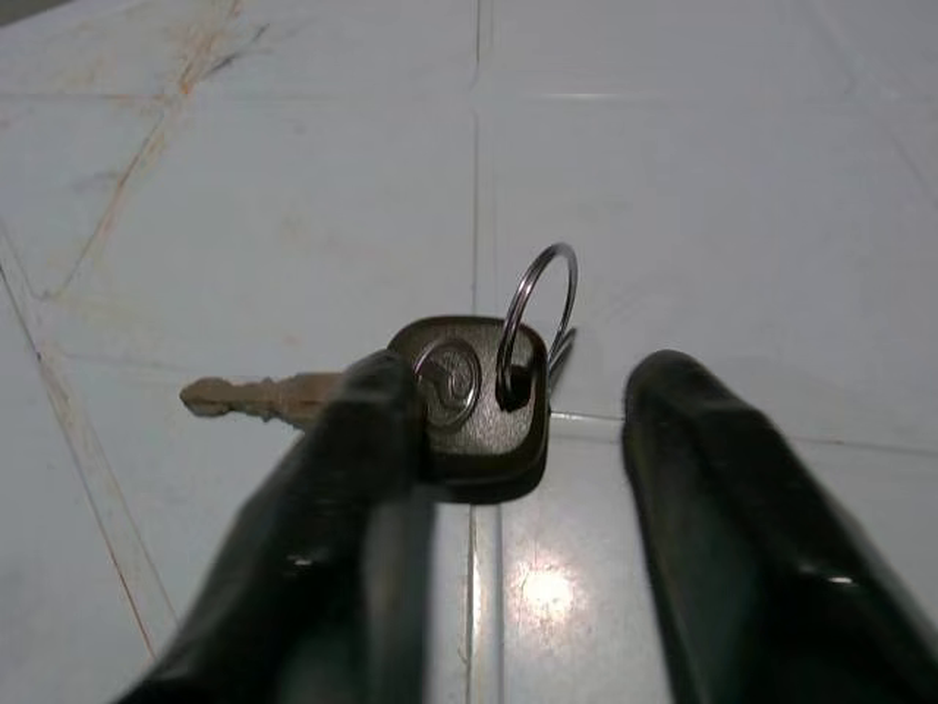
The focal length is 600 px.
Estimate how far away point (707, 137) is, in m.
0.170
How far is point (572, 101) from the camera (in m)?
0.186
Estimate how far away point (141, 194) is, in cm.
17.8
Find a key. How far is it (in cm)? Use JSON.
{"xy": [487, 440], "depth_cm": 10.5}
